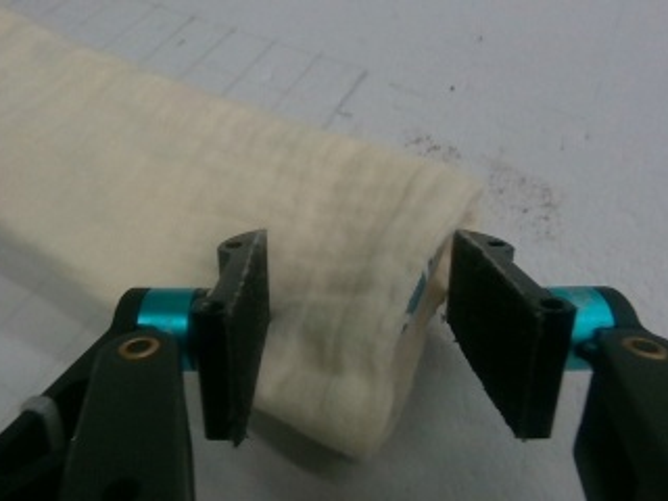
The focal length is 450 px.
Input: What distance is the spot at (x=472, y=439) from the camera at?
(A) 6 inches
(B) 4 inches
Output: (B)
Input: So how far away from us is the spot at (x=508, y=441) in this picture?
(A) 1 inch
(B) 2 inches
(C) 4 inches
(D) 7 inches
Output: (C)
Input: If I'm looking through this camera, how far away is the spot at (x=186, y=239)?
(A) 8 inches
(B) 4 inches
Output: (B)
Input: distance from camera to the spot at (x=531, y=74)?
(A) 4 inches
(B) 6 inches
(C) 10 inches
Output: (B)
